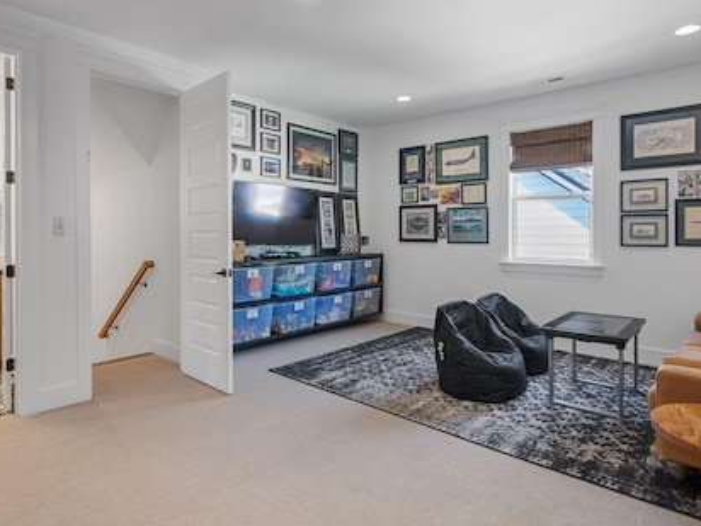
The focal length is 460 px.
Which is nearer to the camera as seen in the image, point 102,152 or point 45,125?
point 45,125

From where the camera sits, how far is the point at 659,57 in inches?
142

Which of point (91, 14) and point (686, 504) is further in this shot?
point (91, 14)

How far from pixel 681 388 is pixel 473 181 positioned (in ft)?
11.4

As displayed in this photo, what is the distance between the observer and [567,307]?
4.63 m

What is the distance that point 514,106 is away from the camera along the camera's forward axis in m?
4.88

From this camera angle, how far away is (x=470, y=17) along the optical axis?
9.81 ft

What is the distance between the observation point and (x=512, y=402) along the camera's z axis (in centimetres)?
325

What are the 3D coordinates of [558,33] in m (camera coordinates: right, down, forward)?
(1.50, -1.65, 3.20)

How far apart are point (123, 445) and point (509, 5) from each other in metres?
3.51

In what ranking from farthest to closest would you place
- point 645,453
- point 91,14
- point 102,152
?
point 102,152
point 91,14
point 645,453

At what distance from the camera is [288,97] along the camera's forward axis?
4842 mm

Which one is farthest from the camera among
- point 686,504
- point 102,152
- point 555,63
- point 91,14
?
point 102,152

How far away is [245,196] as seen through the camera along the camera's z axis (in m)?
4.84

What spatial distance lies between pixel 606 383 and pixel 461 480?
6.39ft

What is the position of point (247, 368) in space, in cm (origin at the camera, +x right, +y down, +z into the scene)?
(-91, 93, 420)

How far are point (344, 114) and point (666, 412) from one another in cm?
461

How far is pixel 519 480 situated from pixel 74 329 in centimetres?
303

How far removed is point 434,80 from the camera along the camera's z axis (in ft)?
14.0

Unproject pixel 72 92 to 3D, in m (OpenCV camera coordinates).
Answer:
(-1.95, -1.20, 3.24)

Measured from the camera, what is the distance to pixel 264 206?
5009 millimetres

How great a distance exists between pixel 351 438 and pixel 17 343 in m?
2.25
